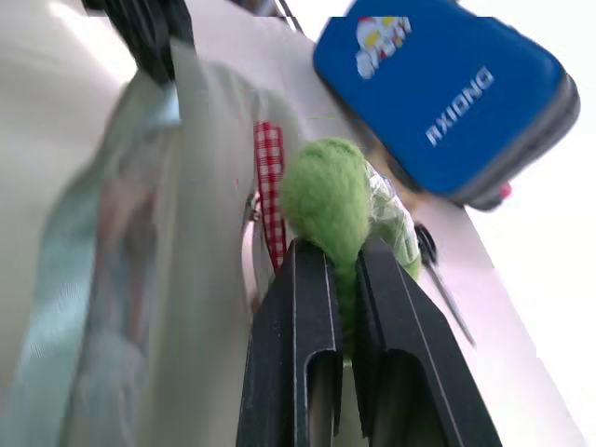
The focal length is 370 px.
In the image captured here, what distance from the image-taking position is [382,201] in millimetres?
99

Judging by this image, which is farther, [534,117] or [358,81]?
[358,81]

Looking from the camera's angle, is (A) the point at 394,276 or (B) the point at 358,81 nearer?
(A) the point at 394,276

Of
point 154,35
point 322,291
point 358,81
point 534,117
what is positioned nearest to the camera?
point 322,291

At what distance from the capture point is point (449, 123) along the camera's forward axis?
451 millimetres

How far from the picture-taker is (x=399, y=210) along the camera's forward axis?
4.09 inches

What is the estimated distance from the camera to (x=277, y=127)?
0.434ft

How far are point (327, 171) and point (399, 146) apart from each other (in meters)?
0.446

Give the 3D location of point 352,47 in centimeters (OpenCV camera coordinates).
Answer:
(8.7, -26.6, 55.3)

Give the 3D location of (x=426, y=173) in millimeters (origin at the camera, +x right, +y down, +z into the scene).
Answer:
(169, -63, 472)

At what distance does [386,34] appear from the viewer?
0.513 m

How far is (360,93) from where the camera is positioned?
539 millimetres

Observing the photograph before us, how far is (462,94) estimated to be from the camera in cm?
44.1

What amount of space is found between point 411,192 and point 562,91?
0.651 ft

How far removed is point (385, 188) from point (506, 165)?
421mm

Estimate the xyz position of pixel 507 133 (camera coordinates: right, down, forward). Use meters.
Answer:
(0.239, -0.100, 0.408)

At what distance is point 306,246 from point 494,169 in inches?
17.75

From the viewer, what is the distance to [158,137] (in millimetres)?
148

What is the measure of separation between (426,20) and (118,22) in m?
0.449

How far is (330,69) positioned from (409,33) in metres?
0.137

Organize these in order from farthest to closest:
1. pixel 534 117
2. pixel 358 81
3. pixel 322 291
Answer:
1. pixel 358 81
2. pixel 534 117
3. pixel 322 291

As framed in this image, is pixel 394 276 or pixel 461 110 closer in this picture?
pixel 394 276

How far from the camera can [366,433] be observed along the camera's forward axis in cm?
6.8
